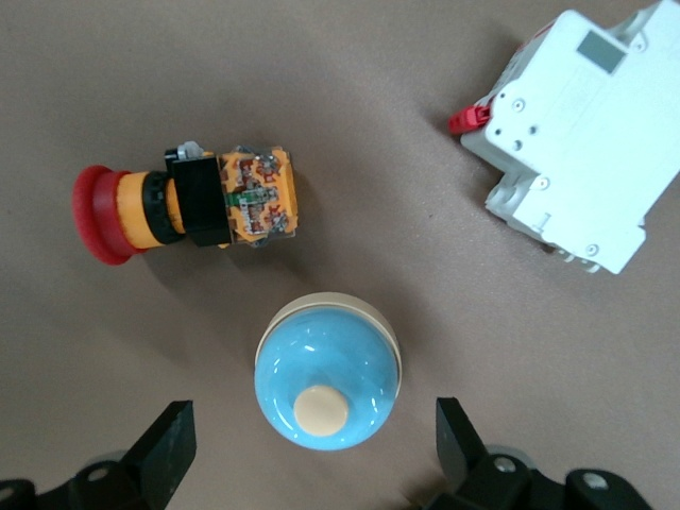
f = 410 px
[request] The bell at (327, 372) or the surface at (171, 440), which one's closer? Answer in a sentence.
[reply] It looks like the surface at (171, 440) is nearer.
[request] What's the camera depth reading for the surface at (70, 240) (millimeters)? Tell me briefly.
[reply] 182 mm from the camera.
[request] Tell me the distance from the viewpoint to the surface at (340, 109). Measure in millimeters. Tell me briefly.
[reply] Roughly 164 mm.
[request] Find out if the surface at (136, 281) is farther than 400 mm from the camera
True or false?
[reply] false
[request] Estimate the real-world distance between the bell at (327, 372) and the surface at (78, 146). Measure in millimeters. Answer in a sentence.
[reply] I get 141 mm.
